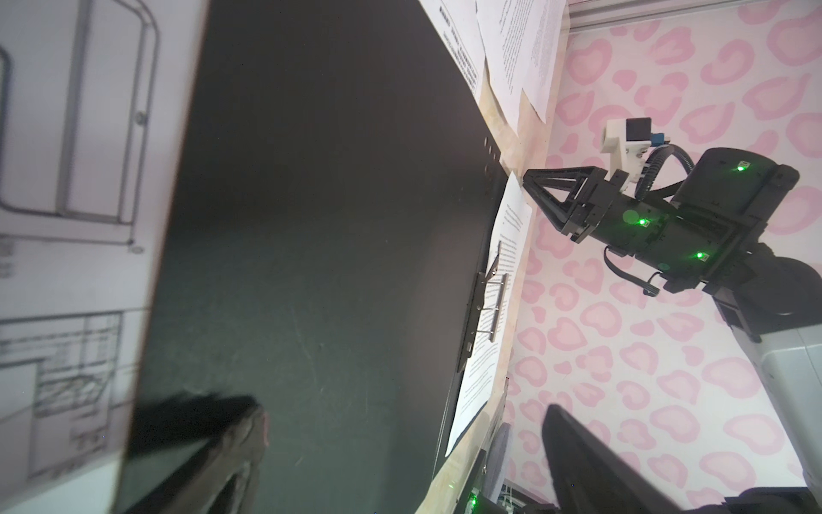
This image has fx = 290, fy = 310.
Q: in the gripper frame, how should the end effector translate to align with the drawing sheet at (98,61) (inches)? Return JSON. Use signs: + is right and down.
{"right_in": -2.1, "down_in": -3.7}
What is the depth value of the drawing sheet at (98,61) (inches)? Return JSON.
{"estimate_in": 2.1}
